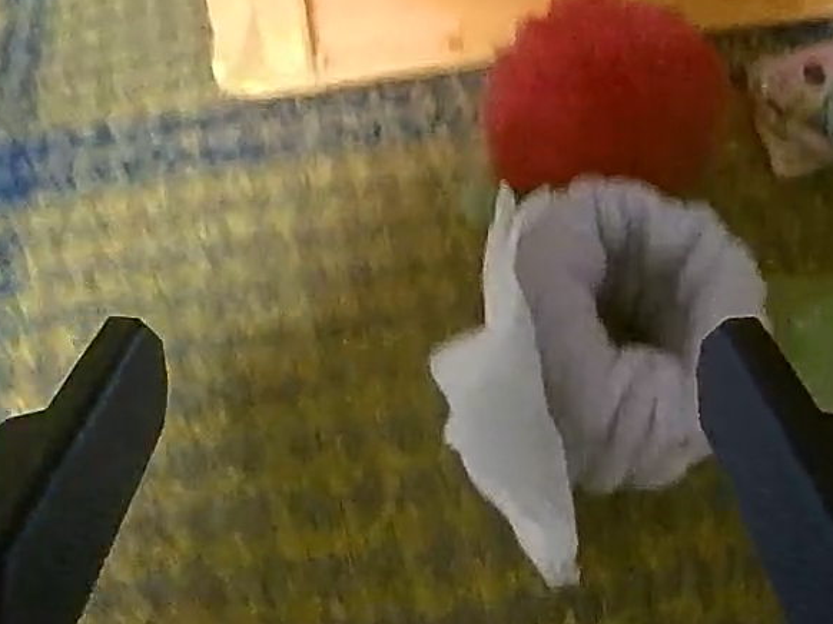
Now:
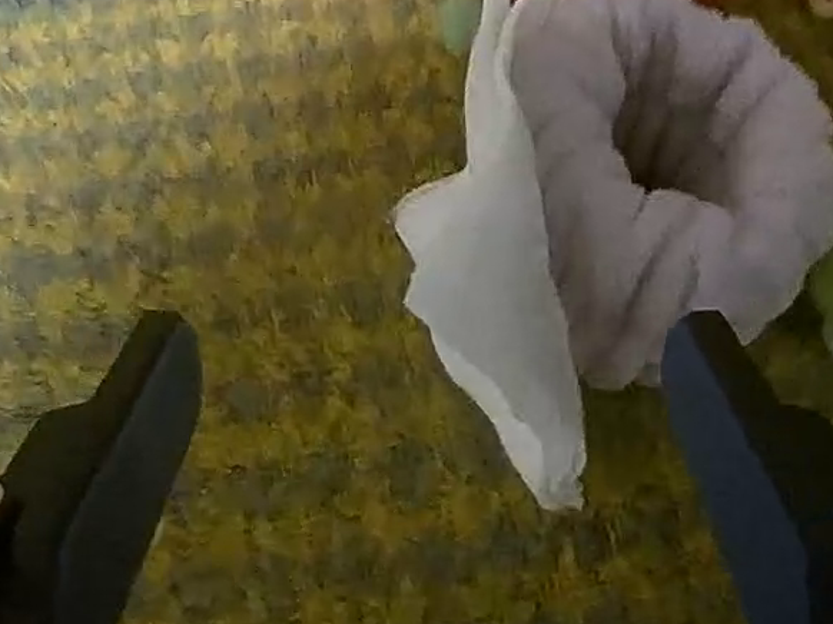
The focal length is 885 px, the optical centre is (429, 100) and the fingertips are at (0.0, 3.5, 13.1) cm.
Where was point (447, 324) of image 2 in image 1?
[473, 448]
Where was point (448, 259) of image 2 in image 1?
[473, 398]
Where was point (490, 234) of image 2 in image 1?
[504, 378]
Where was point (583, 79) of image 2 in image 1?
[572, 262]
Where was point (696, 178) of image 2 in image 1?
[663, 329]
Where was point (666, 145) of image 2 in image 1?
[641, 304]
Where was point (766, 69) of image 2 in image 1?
[716, 244]
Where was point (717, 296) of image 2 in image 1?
[673, 423]
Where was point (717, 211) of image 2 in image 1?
[673, 361]
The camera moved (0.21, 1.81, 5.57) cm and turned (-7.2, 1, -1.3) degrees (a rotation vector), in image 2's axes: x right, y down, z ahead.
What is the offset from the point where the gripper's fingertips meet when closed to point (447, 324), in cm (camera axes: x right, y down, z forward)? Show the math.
Match in image 1: (473, 448)
Lens distortion: too large to triangulate
Estimated depth ≈ 12.3 cm
Right of the camera = (x - centre x) * depth / focal length = (447 - 429) * 12.3 / 885 = 0.3 cm
Down from the camera = (y - centre y) * depth / focal length = (324 - 100) * 12.3 / 885 = 3.1 cm
From the fingertips = (right, down, depth) - fingertips = (0.3, 3.1, 12.3) - (0.0, 3.5, 13.1) = (0.3, -0.4, -0.8) cm
Is that point where the fingertips would close? yes
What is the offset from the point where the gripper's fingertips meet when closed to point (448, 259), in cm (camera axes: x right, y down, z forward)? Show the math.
Match in image 1: (473, 398)
Lens distortion: too large to triangulate
Estimated depth ≈ 12.4 cm
Right of the camera = (x - centre x) * depth / focal length = (448 - 429) * 12.4 / 885 = 0.3 cm
Down from the camera = (y - centre y) * depth / focal length = (259 - 100) * 12.4 / 885 = 2.2 cm
From the fingertips = (right, down, depth) - fingertips = (0.3, 2.2, 12.4) - (0.0, 3.5, 13.1) = (0.3, -1.3, -0.7) cm
Is that point where the fingertips would close? maybe
